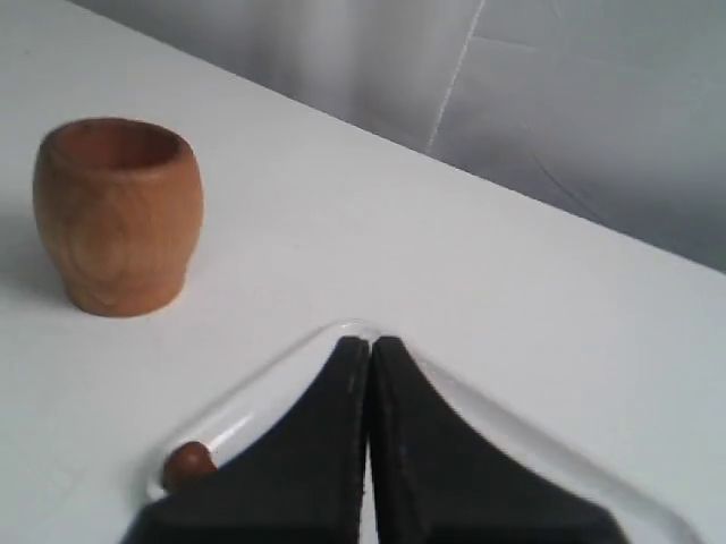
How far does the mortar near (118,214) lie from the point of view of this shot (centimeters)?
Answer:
33.5 cm
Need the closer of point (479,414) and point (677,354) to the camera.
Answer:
Point (479,414)
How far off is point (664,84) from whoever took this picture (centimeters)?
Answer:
66.7 cm
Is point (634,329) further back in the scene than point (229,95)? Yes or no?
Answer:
No
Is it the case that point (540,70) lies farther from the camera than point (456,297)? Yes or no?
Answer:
Yes
